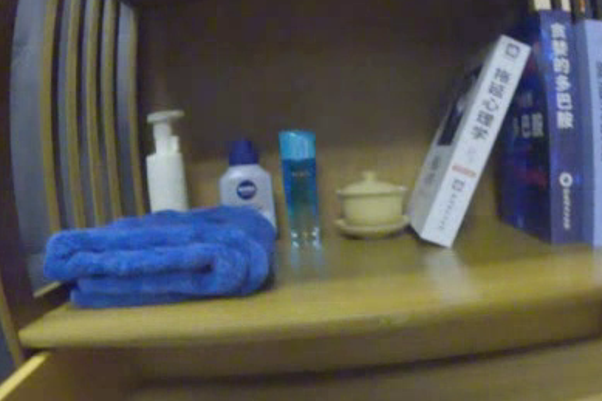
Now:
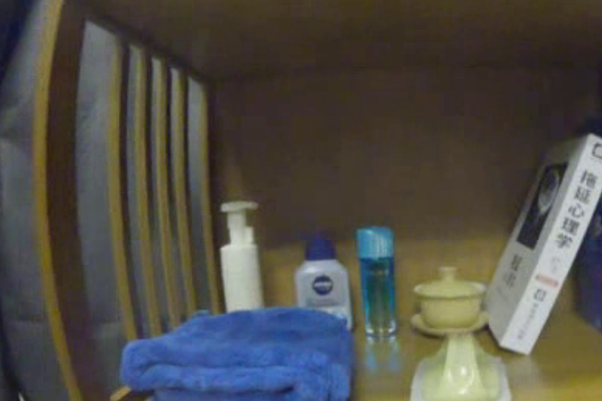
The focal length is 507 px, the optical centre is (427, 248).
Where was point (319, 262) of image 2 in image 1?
[243, 167]
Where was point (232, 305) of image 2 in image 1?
[157, 208]
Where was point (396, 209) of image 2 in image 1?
[320, 121]
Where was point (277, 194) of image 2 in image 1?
[203, 109]
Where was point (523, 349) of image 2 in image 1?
[444, 240]
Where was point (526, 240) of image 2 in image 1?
[445, 140]
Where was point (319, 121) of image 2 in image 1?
[244, 40]
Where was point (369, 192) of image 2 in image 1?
[294, 106]
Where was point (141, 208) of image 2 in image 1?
[72, 112]
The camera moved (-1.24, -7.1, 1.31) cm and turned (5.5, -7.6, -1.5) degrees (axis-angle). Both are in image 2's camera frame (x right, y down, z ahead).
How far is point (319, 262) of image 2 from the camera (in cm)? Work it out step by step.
Same point in image 1: (243, 167)
Lens distortion: too large to triangulate
Estimated depth ≈ 56.3 cm
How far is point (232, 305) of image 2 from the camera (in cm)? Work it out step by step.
Same point in image 1: (157, 208)
Lens distortion: too large to triangulate
Estimated depth ≈ 54.0 cm
